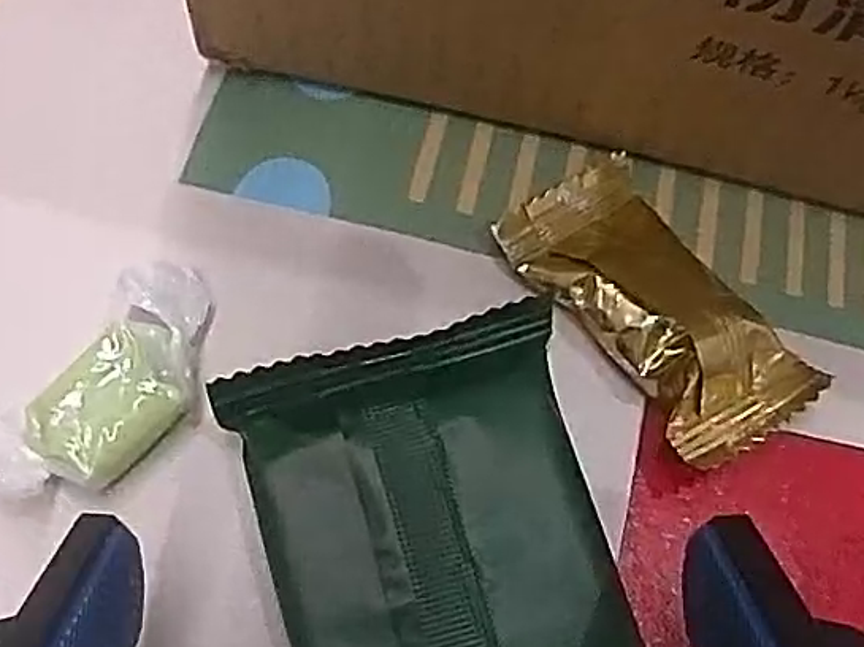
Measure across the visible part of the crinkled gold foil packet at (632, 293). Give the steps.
Real span: about 5.5 cm
Edges: (535, 194), (771, 435)
Span in pixels = sqrt((771 - 535)^2 + (435 - 194)^2) = 337 px
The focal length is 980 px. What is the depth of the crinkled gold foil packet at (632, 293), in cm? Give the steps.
Depth = focal length * real span / span in pixels = 980 * 5.5 / 337 = 16.0 cm
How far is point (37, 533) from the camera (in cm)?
14.0
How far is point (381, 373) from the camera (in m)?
0.142
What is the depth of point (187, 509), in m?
0.143
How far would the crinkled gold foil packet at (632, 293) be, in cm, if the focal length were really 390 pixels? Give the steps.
Depth = focal length * real span / span in pixels = 390 * 5.5 / 337 = 6.4 cm
